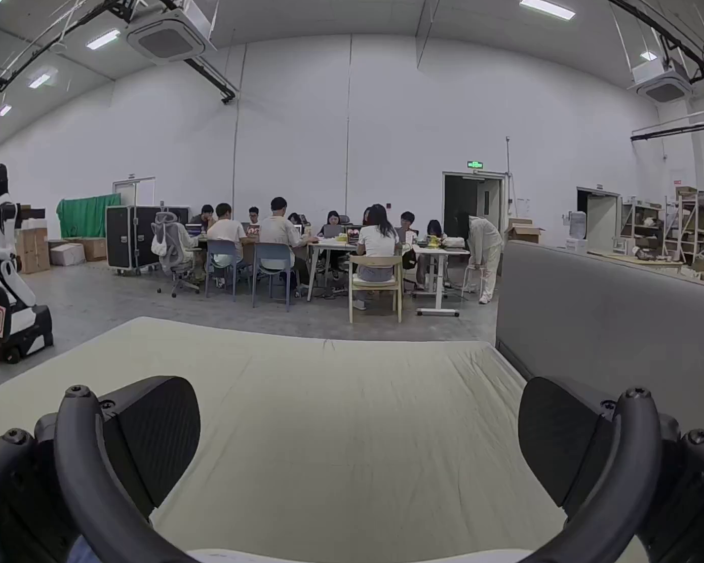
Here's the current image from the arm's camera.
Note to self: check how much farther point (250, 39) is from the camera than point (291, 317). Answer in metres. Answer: About 1.74 m
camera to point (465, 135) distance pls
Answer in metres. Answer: About 5.39 m
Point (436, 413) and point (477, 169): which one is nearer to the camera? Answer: Point (436, 413)
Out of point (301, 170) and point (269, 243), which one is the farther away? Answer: Point (301, 170)
